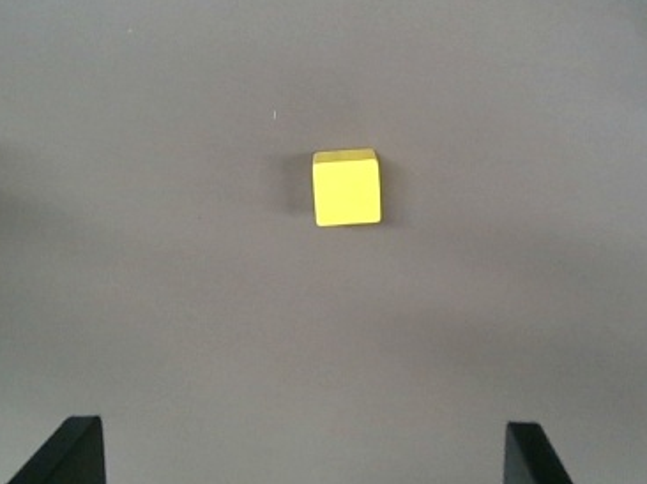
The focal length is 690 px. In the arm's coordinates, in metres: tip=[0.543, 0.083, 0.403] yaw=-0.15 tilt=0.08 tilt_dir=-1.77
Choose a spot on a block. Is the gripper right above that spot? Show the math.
Block: pixel (347, 188)
Where the gripper would land: (339, 174)
Offset right in the image: about 0.007 m
Offset up in the image: about -0.010 m
Image right, in the arm's axes = (cos(yaw), sin(yaw)) = (cos(-0.15), sin(-0.15)) = (0.989, -0.149)
Image up, in the arm's axes = (-sin(yaw), cos(yaw)) = (0.149, 0.989)
Move = offset right * image right + offset up * image up = 0.007 * (0.989, -0.149) + (-0.010) * (0.149, 0.989) = (0.005, -0.011) m
Goal = tip + move = (0.543, 0.083) + (0.005, -0.011) = (0.548, 0.072) m
Distance to move = sqrt(0.005^2 + (-0.011)^2) = 0.012 m
Lined up (within 0.02 m)? 0.012 < 0.02, so yes
